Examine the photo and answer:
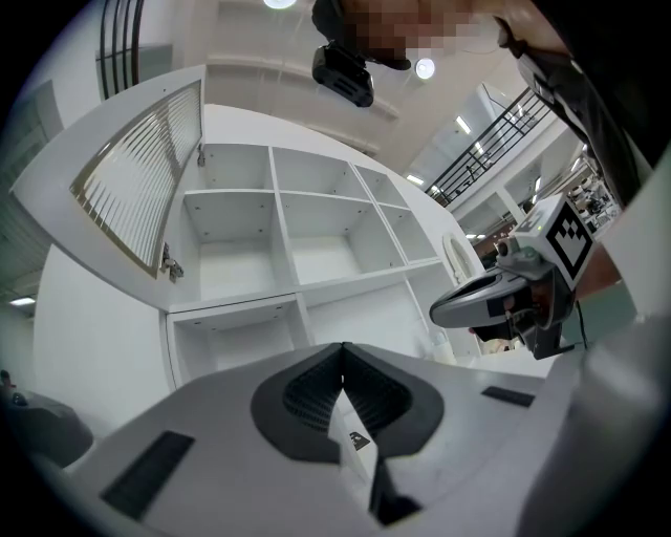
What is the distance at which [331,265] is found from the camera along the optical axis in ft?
2.309

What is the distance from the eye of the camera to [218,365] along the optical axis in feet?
1.202

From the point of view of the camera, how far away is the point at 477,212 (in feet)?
10.710

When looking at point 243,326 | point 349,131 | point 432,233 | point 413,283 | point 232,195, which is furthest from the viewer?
point 349,131

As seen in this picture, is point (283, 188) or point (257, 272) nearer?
point (257, 272)

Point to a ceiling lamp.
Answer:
[425,68]

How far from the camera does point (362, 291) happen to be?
63.1 centimetres

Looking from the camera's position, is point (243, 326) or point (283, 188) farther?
point (283, 188)

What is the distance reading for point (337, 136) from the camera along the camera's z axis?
3.971 metres

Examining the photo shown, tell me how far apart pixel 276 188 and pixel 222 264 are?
1.093 feet

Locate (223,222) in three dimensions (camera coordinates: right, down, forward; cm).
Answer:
(-39.3, -14.6, 45.7)

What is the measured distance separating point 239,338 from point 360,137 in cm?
575.9

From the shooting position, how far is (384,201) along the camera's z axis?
926 millimetres

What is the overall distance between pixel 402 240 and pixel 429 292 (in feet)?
1.058

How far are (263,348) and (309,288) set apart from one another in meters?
0.295

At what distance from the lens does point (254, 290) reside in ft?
1.691

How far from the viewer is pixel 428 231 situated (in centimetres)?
137.3

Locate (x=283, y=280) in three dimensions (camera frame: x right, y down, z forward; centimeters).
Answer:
(-16.0, 4.1, 43.4)
